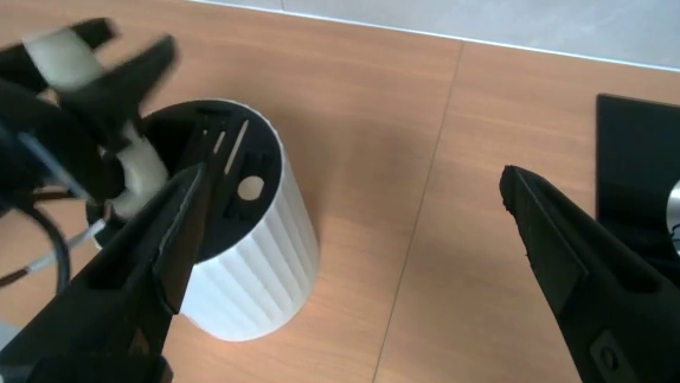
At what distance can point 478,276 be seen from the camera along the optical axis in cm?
43.3

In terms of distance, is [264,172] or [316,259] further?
[316,259]

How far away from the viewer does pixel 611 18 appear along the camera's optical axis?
0.54 m

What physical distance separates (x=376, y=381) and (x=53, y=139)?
0.34 m

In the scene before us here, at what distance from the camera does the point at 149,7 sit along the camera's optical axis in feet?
2.45

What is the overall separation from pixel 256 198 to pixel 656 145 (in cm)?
51.9

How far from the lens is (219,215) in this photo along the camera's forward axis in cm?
26.1

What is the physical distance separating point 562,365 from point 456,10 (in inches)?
19.34

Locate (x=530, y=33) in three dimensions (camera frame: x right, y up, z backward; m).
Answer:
(0.288, 0.240, -0.591)

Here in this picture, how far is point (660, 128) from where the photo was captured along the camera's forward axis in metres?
0.51

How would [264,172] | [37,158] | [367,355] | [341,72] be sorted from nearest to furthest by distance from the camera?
[37,158]
[264,172]
[367,355]
[341,72]

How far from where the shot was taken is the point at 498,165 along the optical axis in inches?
19.92

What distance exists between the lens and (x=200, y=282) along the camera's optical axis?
0.870 feet

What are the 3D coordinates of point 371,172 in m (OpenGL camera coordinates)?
(0.040, 0.025, -0.509)

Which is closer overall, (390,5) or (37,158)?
(37,158)

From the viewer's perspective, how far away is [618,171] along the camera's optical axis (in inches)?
19.16

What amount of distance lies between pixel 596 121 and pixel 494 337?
33.3 centimetres
